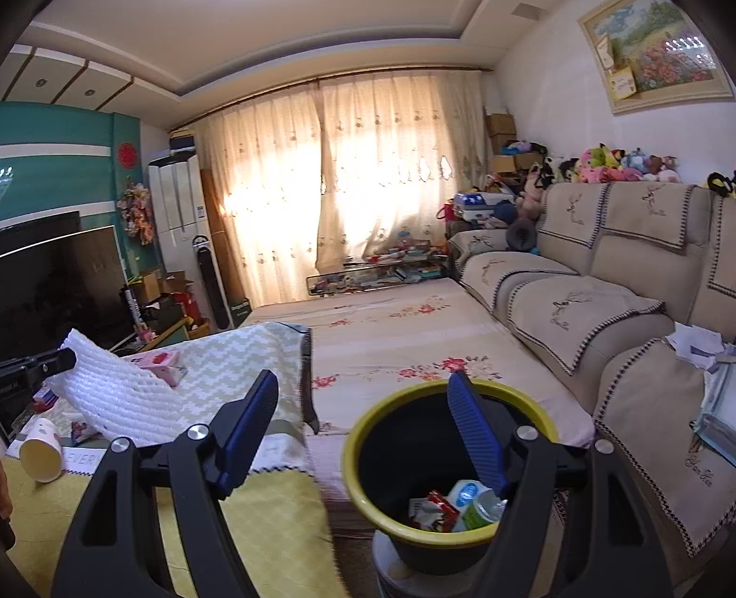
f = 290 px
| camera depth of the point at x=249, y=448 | 7.7 centimeters |
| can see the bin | yes |
